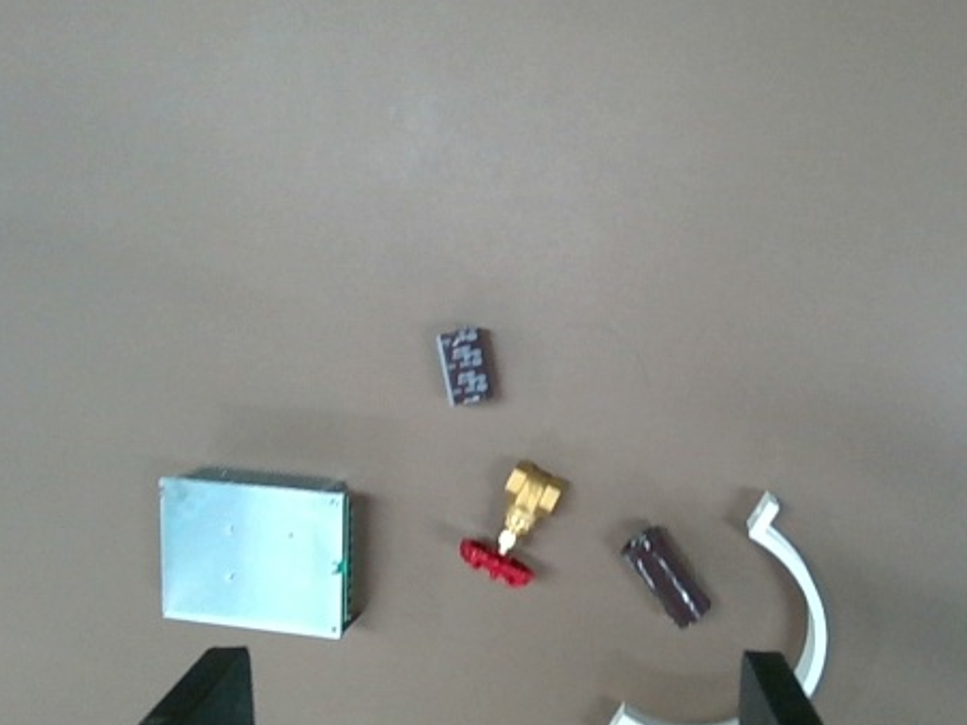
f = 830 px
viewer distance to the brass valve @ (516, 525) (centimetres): 53
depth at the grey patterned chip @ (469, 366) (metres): 0.53
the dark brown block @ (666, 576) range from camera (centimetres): 53
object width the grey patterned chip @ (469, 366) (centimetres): 3
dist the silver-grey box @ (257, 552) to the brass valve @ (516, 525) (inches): 7
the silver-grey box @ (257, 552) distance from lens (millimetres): 551
